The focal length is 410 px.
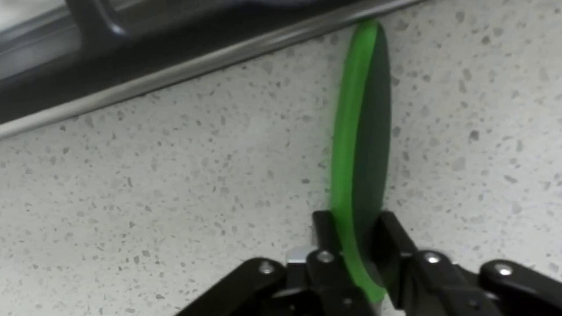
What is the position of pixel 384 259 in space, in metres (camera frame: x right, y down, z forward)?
(0.033, 0.032, 0.133)

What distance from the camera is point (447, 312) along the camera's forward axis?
8.6 centimetres

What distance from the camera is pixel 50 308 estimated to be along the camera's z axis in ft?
0.687

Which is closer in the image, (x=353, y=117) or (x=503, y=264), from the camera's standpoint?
(x=503, y=264)

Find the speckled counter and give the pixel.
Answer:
(178, 191)

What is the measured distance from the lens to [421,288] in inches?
3.91

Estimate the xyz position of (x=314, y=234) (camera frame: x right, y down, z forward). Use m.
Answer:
(0.010, 0.022, 0.122)

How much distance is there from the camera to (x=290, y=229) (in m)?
0.172

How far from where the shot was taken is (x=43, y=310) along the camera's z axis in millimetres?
210

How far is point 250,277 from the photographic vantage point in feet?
0.392

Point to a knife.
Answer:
[366, 124]

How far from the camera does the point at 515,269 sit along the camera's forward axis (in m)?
0.112

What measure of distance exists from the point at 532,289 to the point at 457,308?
1.31 inches

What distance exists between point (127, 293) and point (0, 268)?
6.9cm

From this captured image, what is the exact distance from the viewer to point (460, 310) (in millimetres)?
86

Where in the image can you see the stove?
(178, 48)

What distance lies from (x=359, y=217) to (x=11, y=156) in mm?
153

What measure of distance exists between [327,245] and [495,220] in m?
0.082

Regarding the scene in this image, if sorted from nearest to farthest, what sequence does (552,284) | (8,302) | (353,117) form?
(552,284), (353,117), (8,302)

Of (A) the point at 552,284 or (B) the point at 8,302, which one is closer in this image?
(A) the point at 552,284
